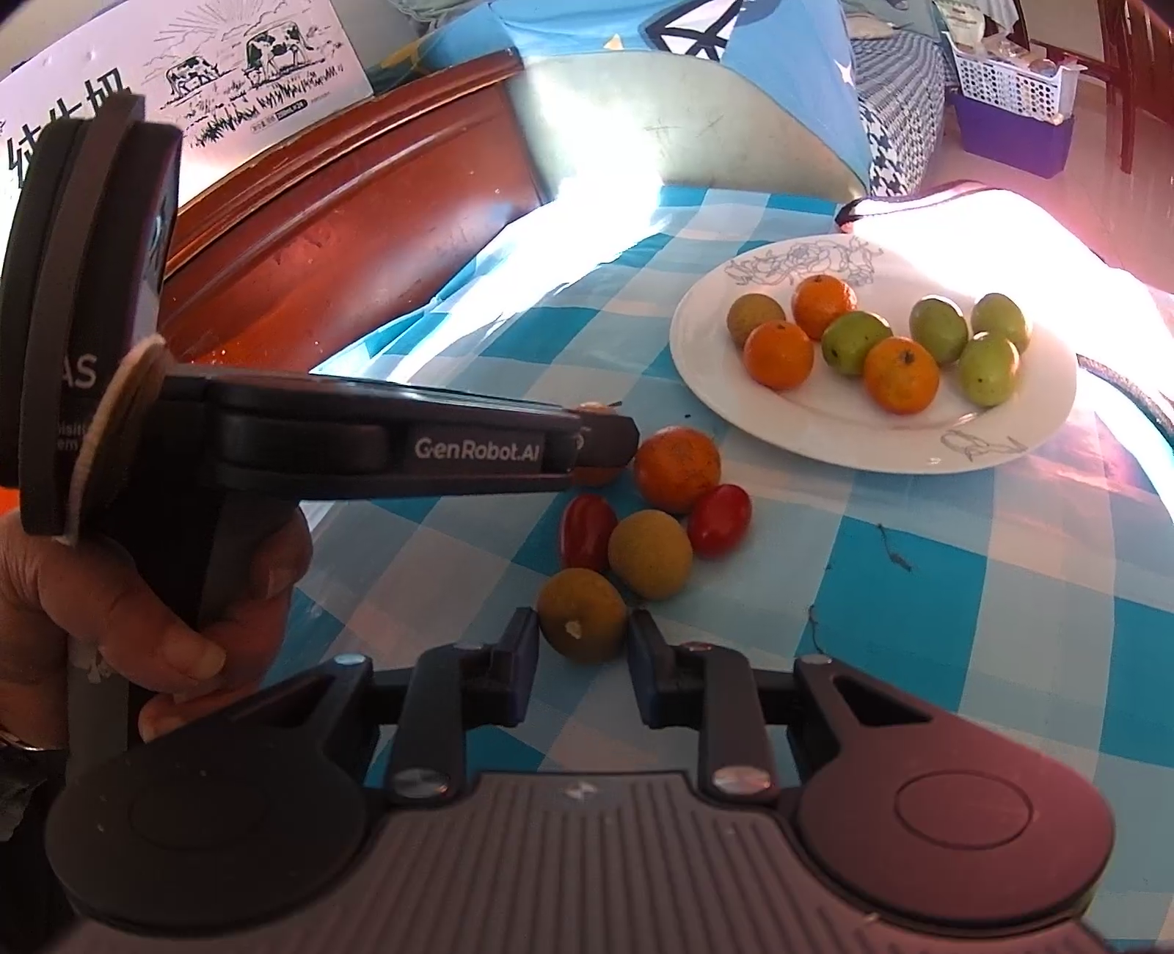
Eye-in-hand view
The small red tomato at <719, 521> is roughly 19 millimeters across.
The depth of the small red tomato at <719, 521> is 175 millimeters.
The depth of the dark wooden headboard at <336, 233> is 342 millimeters.
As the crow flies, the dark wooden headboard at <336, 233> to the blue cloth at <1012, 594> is 444 millimeters.
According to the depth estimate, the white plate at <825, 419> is 194 millimeters from the camera.
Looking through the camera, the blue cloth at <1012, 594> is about 135 millimeters away.
